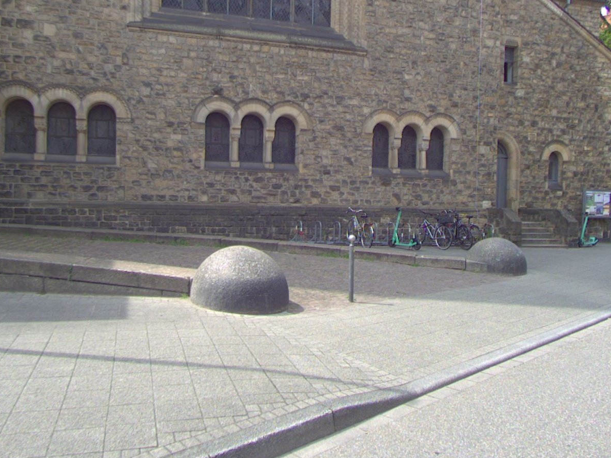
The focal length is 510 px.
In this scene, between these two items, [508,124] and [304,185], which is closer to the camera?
[304,185]

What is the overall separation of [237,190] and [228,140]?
1474mm

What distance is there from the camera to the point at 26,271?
6518mm

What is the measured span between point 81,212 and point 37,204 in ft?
3.63

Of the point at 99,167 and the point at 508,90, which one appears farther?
the point at 508,90

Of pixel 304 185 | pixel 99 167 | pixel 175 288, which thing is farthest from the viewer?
pixel 304 185

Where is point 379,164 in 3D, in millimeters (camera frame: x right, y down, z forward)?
(2389, -2032, 16673)

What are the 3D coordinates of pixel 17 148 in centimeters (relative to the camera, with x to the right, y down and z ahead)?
(-770, -206, 1312)

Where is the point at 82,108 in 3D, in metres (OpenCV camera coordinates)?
(-6.00, -3.10, 13.28)

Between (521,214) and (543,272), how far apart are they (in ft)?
19.2

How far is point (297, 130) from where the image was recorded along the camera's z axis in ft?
50.9

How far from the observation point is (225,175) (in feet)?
48.0

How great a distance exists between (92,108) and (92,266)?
8.58 m

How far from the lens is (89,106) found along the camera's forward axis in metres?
13.5

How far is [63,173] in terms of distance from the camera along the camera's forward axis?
1317cm

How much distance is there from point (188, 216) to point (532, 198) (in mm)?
12869

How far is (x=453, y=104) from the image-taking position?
17.0 meters

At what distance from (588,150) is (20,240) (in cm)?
1971

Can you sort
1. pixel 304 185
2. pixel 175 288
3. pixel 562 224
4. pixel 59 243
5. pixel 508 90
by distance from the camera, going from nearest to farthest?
pixel 175 288
pixel 59 243
pixel 304 185
pixel 562 224
pixel 508 90

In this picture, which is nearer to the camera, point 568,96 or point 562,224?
point 562,224

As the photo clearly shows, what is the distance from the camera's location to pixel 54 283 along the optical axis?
21.5ft

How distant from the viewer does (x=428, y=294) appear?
820cm

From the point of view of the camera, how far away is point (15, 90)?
12.7 meters
